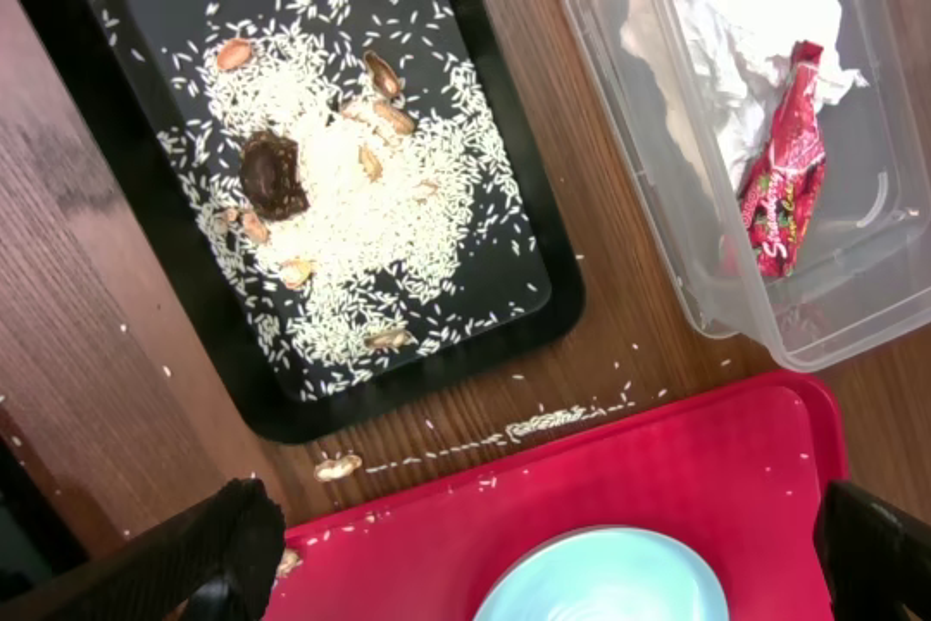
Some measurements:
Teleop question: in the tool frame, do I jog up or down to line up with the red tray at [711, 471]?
down
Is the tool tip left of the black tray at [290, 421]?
no
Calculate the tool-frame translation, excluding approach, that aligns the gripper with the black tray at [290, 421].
left by 0.143 meters, then down by 0.119 meters
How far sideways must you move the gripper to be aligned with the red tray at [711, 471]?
right by 0.112 meters
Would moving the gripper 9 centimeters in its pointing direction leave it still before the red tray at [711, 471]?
yes
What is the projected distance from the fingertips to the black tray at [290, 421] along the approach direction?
0.180 meters
